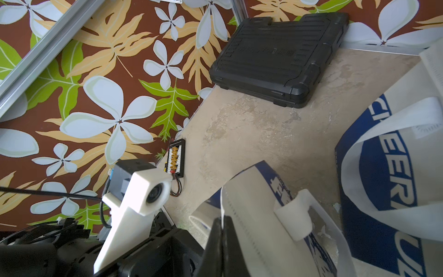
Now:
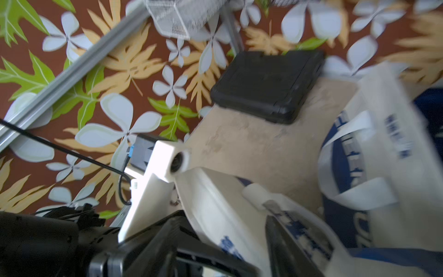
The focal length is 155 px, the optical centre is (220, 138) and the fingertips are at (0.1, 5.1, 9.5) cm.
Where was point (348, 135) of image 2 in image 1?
[393, 130]
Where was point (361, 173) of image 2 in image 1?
[407, 180]
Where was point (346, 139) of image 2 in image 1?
[386, 132]
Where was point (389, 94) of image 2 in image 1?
out of view
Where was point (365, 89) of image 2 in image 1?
[429, 67]
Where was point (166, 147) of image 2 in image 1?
[142, 181]
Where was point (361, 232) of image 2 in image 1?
[404, 257]
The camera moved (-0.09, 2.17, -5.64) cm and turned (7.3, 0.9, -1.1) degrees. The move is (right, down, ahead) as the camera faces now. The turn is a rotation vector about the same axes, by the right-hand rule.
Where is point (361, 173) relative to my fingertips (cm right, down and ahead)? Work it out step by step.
Same point in image 1: (407, 180)
Lens distortion: small
Without the rotation = (407, 180) rotated by (-7.3, -0.9, 1.1) degrees = (408, 205)
Disparity in x = 408 − 361 = 47 px
Pixels from centre = 408 − 220 = 188 px
Depth = (focal length × move right − pixels from centre × move ahead) ÷ disparity = (155 × (-0.09) − 188 × (-5.64)) ÷ 47 = (-13.95 − (-1060.32)) ÷ 47 = 1046.37 ÷ 47 = 22.3 cm
Right of the camera ≈ 20.2 cm
Down from the camera ≈ 4.7 cm
From the fingertips = (right, down, depth) − fingertips = (20.2, 4.7, 22.3) − (0.1, 5.1, 9.5) = (20.1, -0.4, 12.8) cm
Between the fingers? no
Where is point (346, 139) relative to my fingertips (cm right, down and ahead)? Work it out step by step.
Same point in image 1: (386, 132)
Lens distortion: small
Without the rotation = (386, 132) rotated by (-7.3, -0.9, 1.1) degrees = (381, 155)
Disparity in x = 381 − 346 = 35 px
Pixels from centre = 381 − 220 = 161 px
Depth = (focal length × move right − pixels from centre × move ahead) ÷ disparity = (155 × (-0.09) − 161 × (-5.64)) ÷ 35 = (-13.95 − (-908.04)) ÷ 35 = 894.09 ÷ 35 = 25.5 cm
Right of the camera = (x − centre x) × depth ÷ focal length = (346 − 220) × 25.5 ÷ 155 = 20.7 cm
Down from the camera = (y − centre y) × depth ÷ focal length = (139 − 138) × 25.5 ÷ 155 = 0.2 cm
From the fingertips = (right, down, depth) − fingertips = (20.7, 0.2, 25.5) − (0.1, 5.1, 9.5) = (20.6, -4.9, 16.0) cm
Between the fingers? no
